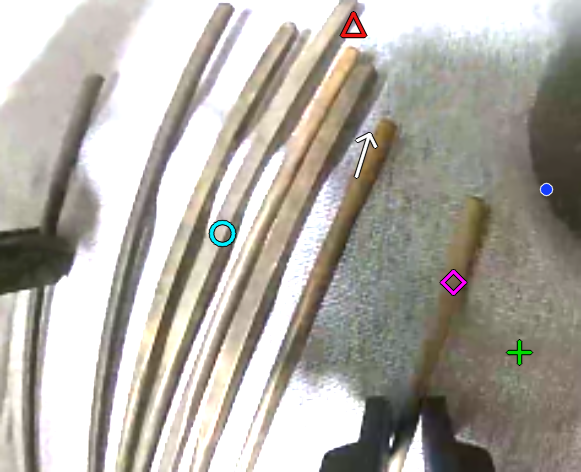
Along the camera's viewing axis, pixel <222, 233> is 13.6 centimeters out.
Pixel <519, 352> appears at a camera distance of 11.0 centimeters.
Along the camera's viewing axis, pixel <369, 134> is 13.5 centimeters out.
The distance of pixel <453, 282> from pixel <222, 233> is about 7.1 centimeters.
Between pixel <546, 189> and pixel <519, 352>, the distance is 4.9 centimeters.
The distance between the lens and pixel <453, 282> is 11.9 centimeters.
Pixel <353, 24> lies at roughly 14.4 centimeters from the camera.
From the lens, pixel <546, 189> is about 11.2 centimeters away.
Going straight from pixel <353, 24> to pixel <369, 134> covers 4.5 centimeters.
